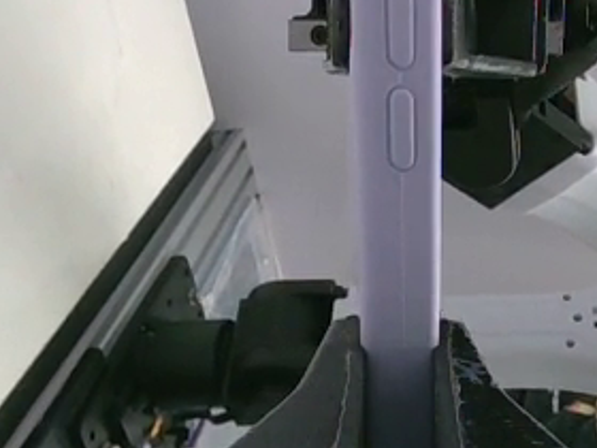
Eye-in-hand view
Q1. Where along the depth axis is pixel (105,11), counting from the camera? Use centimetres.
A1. about 60 cm

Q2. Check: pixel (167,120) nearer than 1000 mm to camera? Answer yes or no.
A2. yes

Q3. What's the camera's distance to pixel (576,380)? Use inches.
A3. about 19 in

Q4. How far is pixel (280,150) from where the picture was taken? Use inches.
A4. about 34 in

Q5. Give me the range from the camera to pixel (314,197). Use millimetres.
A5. about 873 mm

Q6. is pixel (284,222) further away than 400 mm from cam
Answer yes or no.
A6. yes

